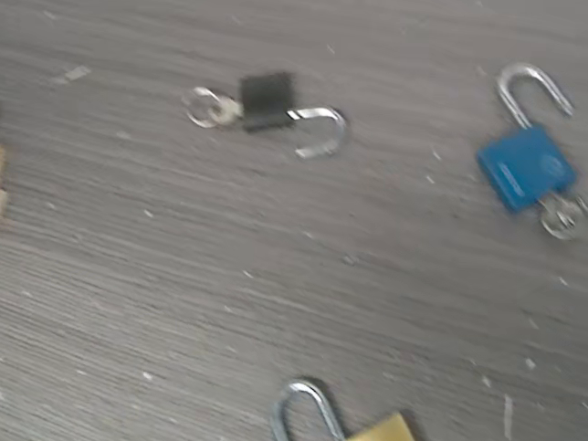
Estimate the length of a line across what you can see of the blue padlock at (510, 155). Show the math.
Actual size: about 4.0 cm
Opposite edges: (478, 160), (559, 149)
Apparent size = sqrt((559 - 478)^2 + (160 - 149)^2) = 82 px
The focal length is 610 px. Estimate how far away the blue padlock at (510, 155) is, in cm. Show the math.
Distance from the camera = focal length * actual size / apparent size = 610 * 4.0 / 82 = 29.8 cm
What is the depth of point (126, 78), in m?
0.395
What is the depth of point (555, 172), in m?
0.305
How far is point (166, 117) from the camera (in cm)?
37.6
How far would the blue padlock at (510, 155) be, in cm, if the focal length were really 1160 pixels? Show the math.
Distance from the camera = focal length * actual size / apparent size = 1160 * 4.0 / 82 = 56.6 cm
